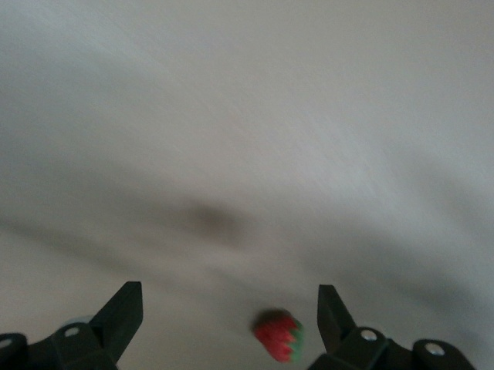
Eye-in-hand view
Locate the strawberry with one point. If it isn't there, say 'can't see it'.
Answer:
(x=279, y=335)
